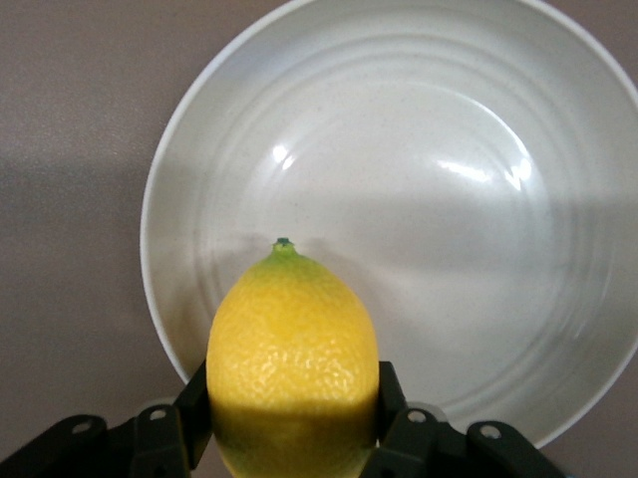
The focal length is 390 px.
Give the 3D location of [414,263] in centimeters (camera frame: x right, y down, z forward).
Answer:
(3.9, 0.9, 16.6)

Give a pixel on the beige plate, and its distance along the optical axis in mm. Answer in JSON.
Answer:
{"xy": [449, 119], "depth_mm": 157}

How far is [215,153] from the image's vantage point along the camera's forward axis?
14.6 centimetres

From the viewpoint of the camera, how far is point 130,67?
0.15 m

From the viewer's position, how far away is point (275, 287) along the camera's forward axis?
0.423ft

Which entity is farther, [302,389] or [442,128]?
[442,128]

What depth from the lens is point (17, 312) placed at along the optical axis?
163 millimetres

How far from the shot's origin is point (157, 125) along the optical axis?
6.16 inches

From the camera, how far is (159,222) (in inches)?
5.58

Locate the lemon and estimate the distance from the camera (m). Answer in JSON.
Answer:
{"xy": [291, 363], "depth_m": 0.116}

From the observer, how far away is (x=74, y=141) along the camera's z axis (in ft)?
0.51

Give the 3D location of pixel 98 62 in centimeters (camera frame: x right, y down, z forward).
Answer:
(-8.9, -7.2, 15.1)

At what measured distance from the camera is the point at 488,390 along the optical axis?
0.566 ft

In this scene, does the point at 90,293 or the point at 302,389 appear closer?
the point at 302,389

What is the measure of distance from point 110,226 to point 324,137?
0.317ft

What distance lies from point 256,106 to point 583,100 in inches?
4.93

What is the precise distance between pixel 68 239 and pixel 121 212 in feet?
0.08
